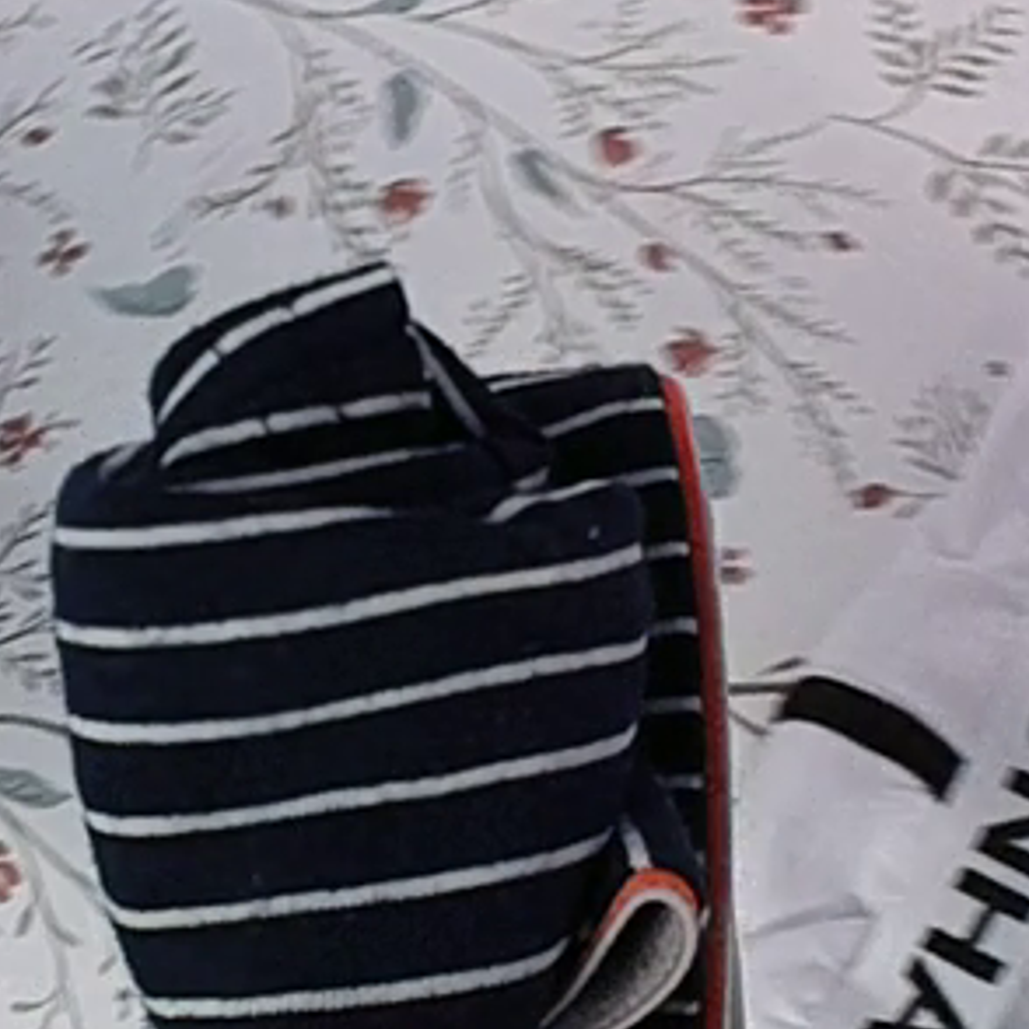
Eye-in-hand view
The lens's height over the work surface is 253 mm.
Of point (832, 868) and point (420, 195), point (832, 868) is higher.
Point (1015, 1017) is 30 mm above the work surface.
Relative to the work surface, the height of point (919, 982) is 29 mm.
